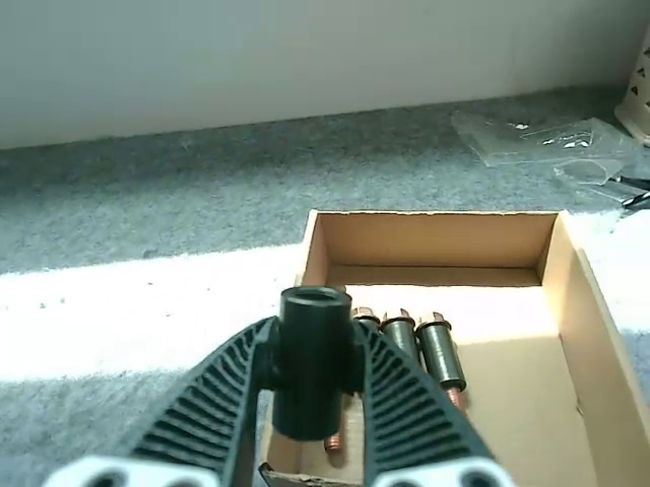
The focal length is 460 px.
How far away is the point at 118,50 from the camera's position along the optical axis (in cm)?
40.8

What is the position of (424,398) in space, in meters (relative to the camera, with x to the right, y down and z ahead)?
(0.018, 0.031, 0.093)

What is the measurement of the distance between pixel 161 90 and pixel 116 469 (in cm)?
42.9

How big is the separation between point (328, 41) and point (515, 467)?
14.28 inches

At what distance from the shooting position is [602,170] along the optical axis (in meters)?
0.365

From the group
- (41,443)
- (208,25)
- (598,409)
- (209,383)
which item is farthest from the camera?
(208,25)

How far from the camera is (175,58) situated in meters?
0.416

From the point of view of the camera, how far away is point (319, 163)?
0.408 m

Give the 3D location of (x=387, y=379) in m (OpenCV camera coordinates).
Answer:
(0.011, 0.029, 0.099)

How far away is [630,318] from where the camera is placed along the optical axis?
0.273 metres

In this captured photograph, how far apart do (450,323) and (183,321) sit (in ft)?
0.544

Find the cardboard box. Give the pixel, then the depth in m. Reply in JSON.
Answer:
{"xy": [581, 294], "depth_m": 0.238}

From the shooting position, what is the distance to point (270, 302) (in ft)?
0.980

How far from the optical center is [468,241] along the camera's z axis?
29.0 centimetres

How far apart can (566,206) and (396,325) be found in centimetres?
18.0

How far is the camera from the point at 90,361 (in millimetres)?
277

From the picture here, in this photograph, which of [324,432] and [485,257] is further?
[485,257]

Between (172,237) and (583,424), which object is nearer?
(583,424)
